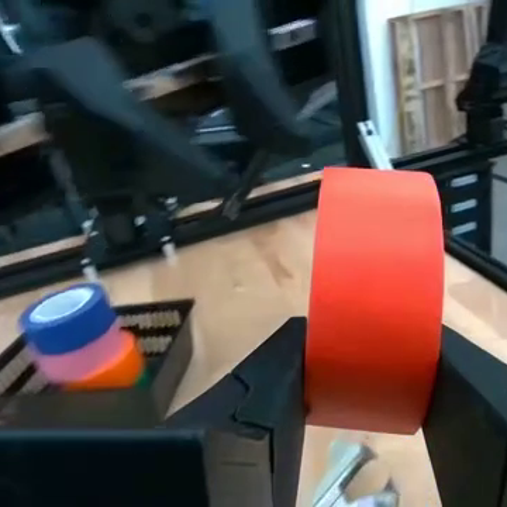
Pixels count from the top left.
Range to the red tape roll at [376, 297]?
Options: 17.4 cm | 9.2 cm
9.2 cm
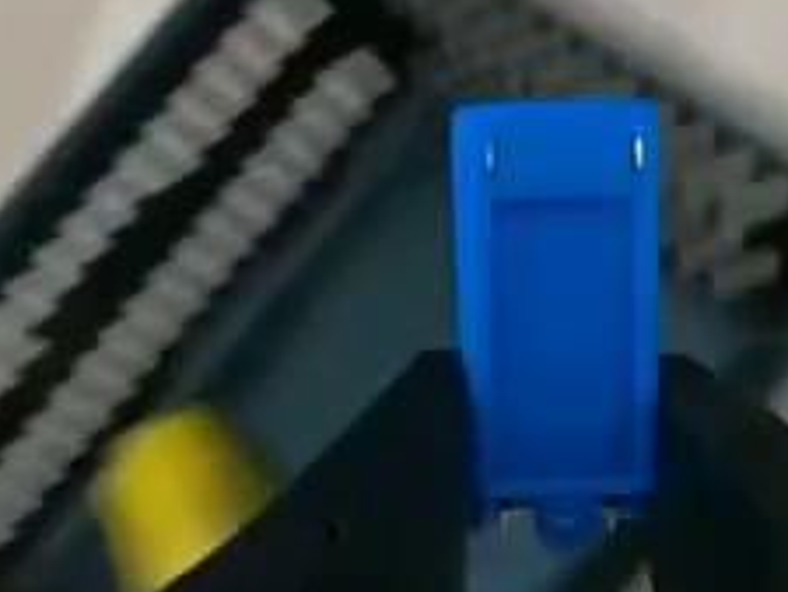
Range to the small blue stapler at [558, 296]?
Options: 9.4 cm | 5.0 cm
9.4 cm
